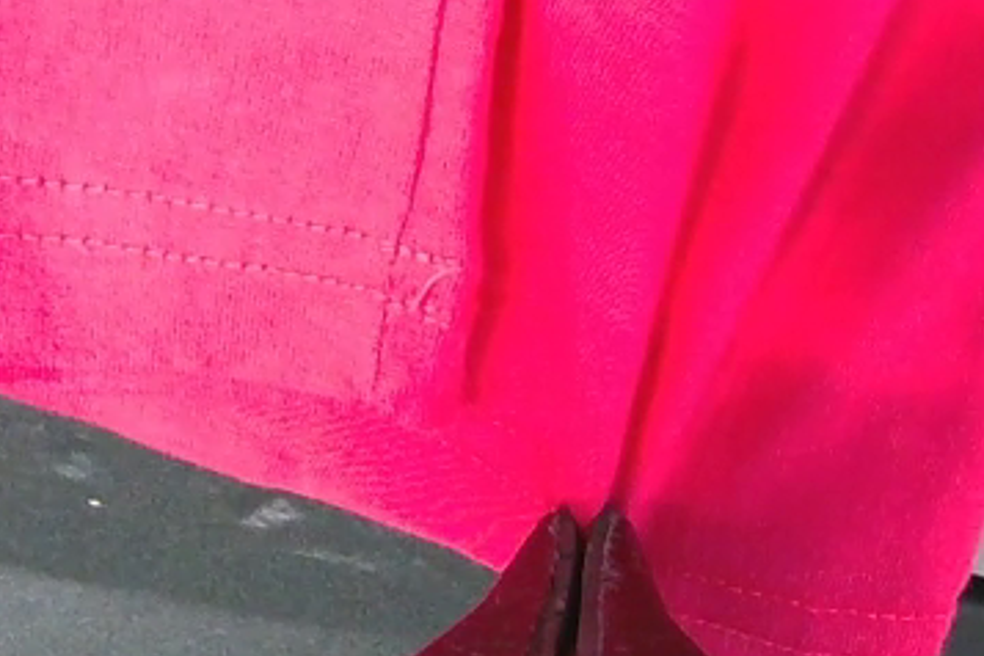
Prompt: distance from fingertips to the hem near <831, 638>, in cm?
Response: The hem near <831, 638> sits 3.6 centimetres from the gripper's fingertips.

